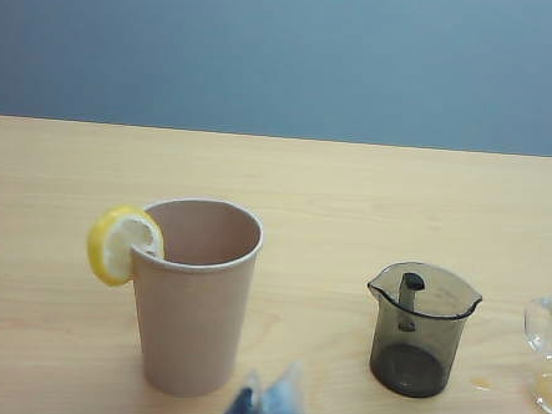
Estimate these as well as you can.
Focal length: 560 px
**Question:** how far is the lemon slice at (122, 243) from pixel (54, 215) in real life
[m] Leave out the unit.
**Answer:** 0.24

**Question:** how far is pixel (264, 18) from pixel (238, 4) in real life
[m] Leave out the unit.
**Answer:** 0.08

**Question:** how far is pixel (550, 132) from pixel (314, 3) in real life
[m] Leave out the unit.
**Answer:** 0.98

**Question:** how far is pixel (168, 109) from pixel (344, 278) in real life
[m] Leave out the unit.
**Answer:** 1.43

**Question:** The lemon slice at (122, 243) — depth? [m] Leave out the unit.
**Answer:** 0.29

